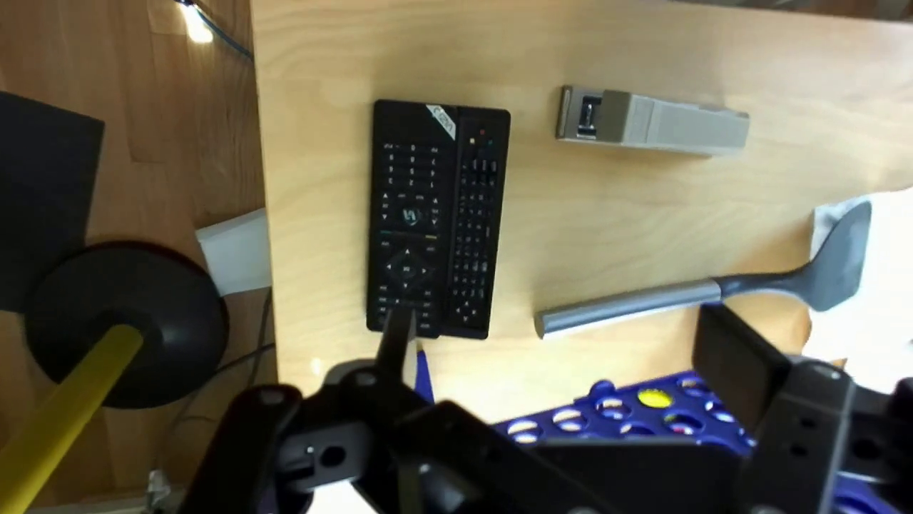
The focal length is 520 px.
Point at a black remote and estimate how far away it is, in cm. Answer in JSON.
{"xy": [439, 152], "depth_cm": 33.7}
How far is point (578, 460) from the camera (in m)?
0.091
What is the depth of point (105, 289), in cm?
98.8
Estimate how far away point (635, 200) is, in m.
0.416
